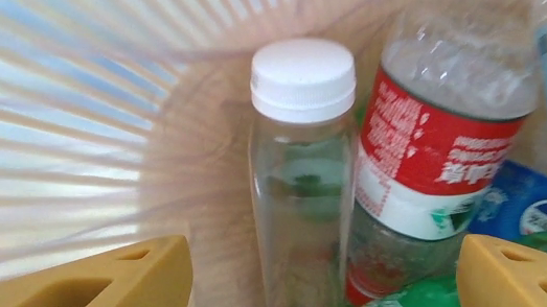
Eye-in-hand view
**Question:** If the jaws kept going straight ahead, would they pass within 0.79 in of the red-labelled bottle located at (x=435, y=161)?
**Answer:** No

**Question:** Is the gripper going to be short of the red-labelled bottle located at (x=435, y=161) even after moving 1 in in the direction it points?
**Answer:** Yes

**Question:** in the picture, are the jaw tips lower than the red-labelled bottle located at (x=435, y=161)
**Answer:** Yes

